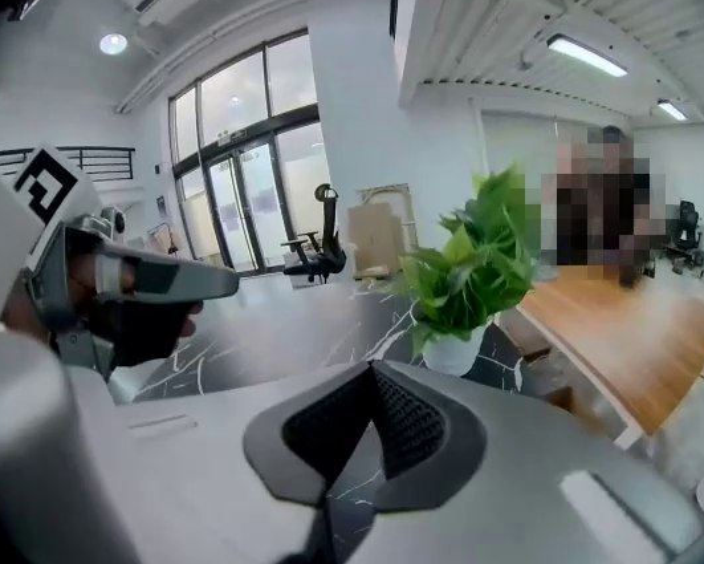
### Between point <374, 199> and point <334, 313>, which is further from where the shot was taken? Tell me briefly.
That's point <374, 199>.

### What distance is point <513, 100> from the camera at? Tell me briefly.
Point <513, 100> sits about 1.86m away.

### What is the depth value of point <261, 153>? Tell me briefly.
Roughly 3.11m.

